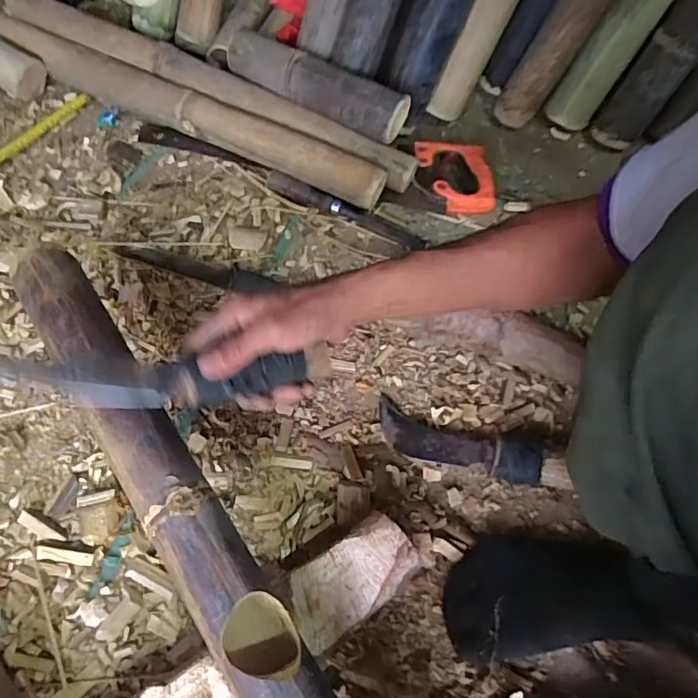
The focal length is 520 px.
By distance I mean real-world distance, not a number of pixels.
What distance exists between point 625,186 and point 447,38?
460mm

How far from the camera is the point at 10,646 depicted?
1.359 ft

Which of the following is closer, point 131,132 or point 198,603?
point 198,603

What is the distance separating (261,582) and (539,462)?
12.49 inches

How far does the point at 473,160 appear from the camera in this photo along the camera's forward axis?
2.633 feet

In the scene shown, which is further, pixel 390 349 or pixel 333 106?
pixel 333 106

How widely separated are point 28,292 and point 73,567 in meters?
0.271

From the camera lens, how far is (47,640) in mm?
422

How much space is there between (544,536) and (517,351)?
204 mm

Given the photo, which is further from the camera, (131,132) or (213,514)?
(131,132)

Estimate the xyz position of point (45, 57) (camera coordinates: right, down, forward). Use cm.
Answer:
(-44.8, -42.1, 76.3)

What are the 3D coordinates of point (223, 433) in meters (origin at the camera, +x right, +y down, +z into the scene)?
(-0.142, 0.097, 0.559)

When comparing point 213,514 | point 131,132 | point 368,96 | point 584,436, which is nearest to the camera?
point 584,436

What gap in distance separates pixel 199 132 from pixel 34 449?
48.2 cm

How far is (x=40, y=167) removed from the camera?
712 millimetres

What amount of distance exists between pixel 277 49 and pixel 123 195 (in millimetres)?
280

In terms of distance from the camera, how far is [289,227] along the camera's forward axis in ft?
2.374

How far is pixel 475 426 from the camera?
60.8 cm

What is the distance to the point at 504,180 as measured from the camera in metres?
0.814

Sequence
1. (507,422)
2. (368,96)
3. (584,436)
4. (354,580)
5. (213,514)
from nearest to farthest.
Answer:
1. (584,436)
2. (213,514)
3. (354,580)
4. (507,422)
5. (368,96)

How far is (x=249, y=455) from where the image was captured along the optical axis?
553 millimetres

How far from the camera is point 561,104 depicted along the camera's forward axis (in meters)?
0.852

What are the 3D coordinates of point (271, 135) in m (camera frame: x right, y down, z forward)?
(-0.108, -0.274, 0.716)
